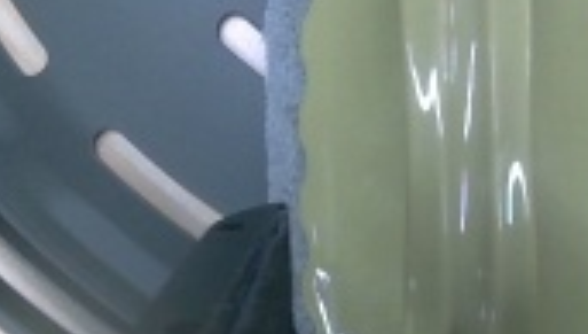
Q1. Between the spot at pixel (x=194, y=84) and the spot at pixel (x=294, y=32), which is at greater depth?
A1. spot at pixel (x=194, y=84)

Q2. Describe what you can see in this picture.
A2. A shiny green object with upright ridges and bright reflections fills the right side, with a rough grey-blue strip along its left edge. Behind it on the left is a dark grey, curved surface with long pale slots. A dark piece, probably part of the gripper, shows at the bottom.

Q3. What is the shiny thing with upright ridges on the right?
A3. It is a glossy olive-green object with a rough bluish edge, but it's too close up to say exactly what it is.

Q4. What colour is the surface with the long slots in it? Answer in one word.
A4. Grey

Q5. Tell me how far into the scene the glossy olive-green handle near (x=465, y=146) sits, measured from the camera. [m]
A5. 0.126

